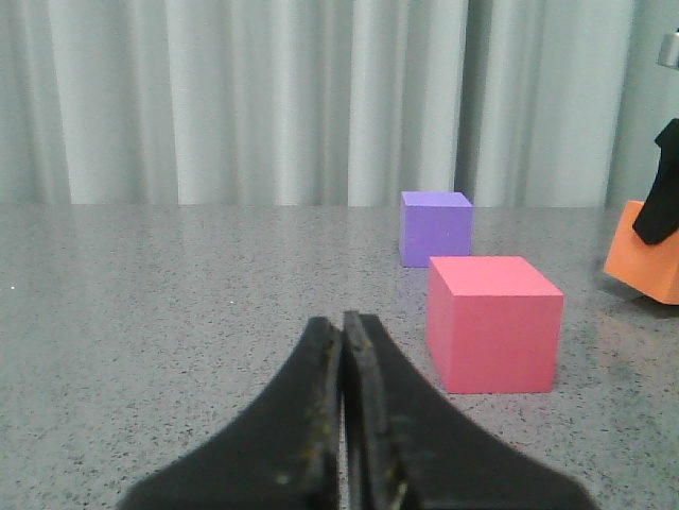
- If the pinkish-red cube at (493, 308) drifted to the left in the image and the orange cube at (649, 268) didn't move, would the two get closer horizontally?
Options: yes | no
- no
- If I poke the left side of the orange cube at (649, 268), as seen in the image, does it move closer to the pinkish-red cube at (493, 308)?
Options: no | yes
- no
